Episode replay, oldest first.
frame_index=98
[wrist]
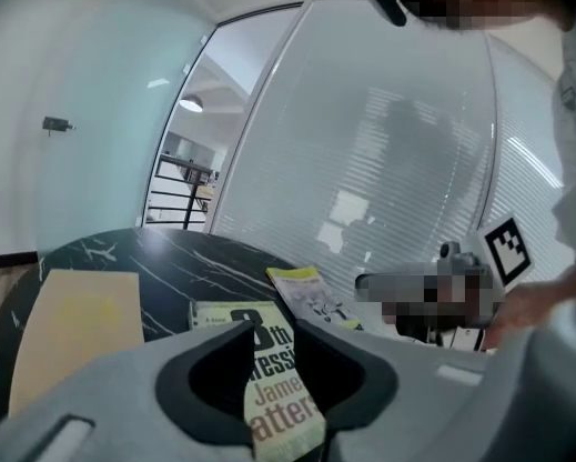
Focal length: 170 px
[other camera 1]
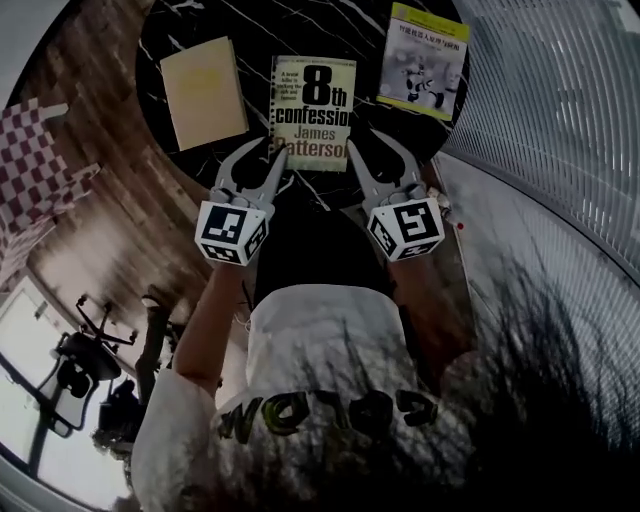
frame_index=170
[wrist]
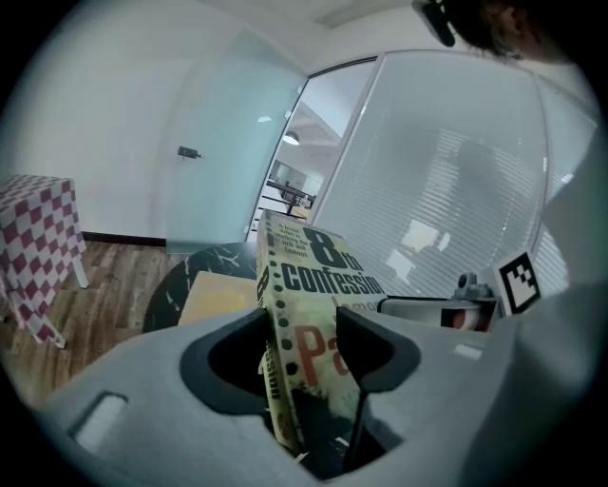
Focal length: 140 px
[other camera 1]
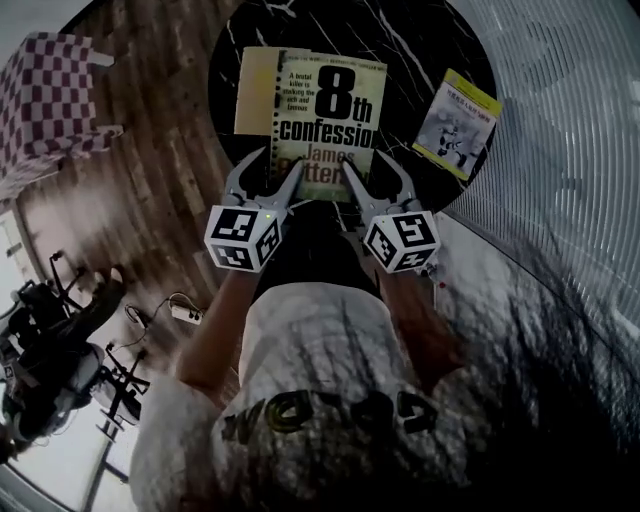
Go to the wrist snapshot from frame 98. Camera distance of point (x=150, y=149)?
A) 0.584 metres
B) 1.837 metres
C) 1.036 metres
C

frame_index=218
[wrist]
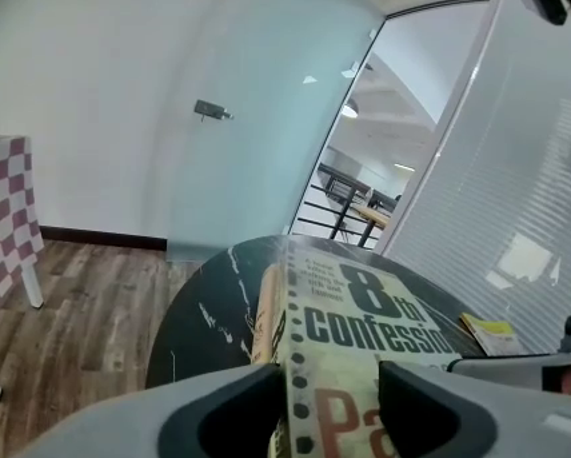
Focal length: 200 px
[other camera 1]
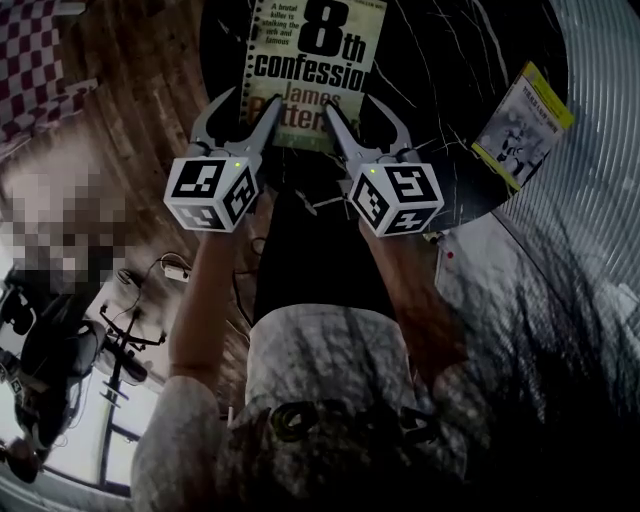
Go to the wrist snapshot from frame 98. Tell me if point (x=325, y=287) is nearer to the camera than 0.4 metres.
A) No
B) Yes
A

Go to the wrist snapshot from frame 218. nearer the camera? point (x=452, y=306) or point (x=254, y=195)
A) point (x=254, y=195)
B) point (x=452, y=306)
B

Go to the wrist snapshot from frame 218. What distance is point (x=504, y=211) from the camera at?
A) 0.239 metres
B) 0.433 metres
B

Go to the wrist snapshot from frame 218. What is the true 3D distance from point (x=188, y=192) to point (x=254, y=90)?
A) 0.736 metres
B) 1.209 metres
A

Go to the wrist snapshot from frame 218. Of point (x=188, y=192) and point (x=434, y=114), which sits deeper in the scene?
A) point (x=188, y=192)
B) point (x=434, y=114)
B

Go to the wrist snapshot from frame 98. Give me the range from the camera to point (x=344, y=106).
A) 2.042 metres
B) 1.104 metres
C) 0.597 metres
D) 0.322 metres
C

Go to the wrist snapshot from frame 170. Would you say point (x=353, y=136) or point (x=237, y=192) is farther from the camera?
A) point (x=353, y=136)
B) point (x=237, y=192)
B

